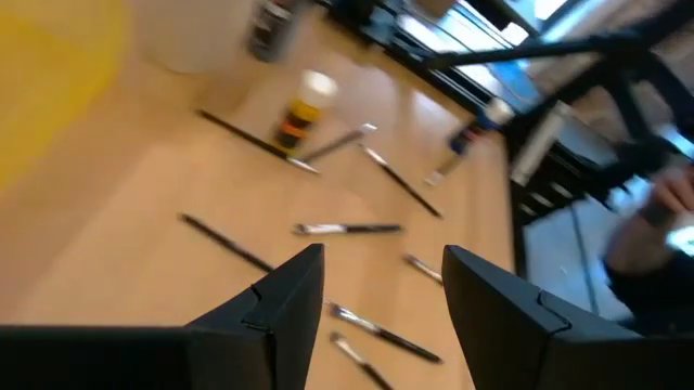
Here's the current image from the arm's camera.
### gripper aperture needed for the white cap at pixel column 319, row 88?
0.032 m

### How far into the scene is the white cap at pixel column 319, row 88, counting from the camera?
0.321 m

